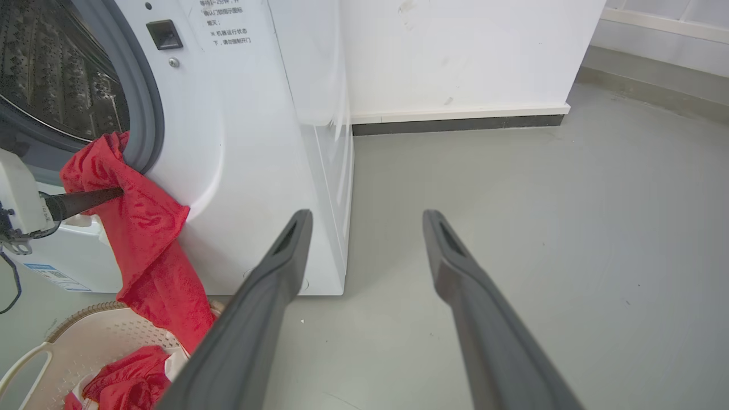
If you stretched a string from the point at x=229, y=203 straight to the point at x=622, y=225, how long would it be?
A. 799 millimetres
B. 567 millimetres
A
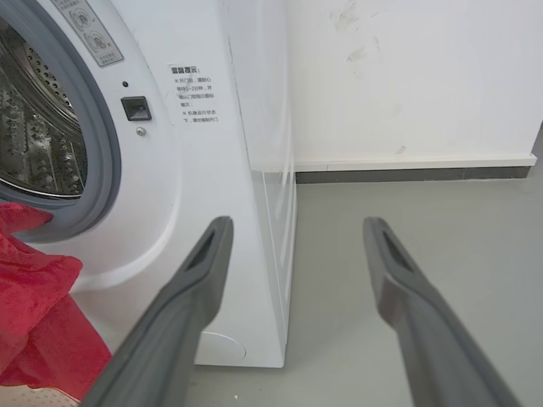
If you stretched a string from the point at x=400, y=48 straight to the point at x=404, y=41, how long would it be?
17 millimetres
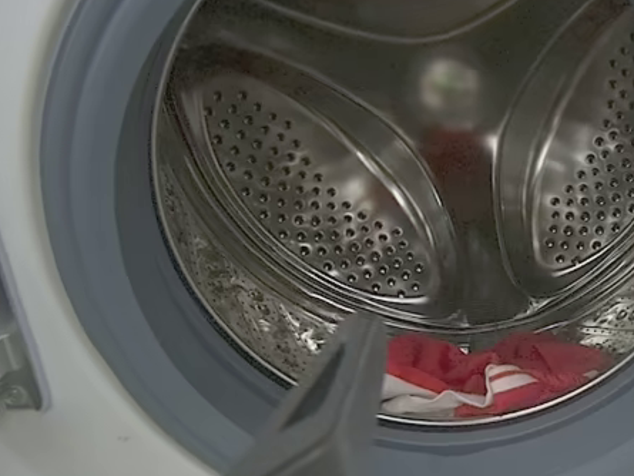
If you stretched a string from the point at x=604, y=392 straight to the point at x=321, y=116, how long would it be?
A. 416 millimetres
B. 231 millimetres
A
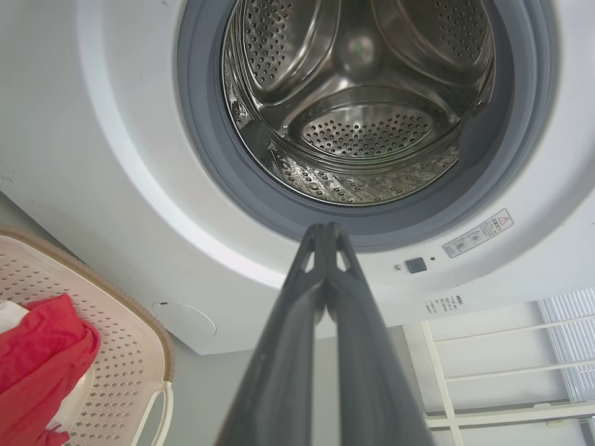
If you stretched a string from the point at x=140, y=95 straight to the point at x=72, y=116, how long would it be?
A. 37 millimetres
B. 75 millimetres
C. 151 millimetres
B
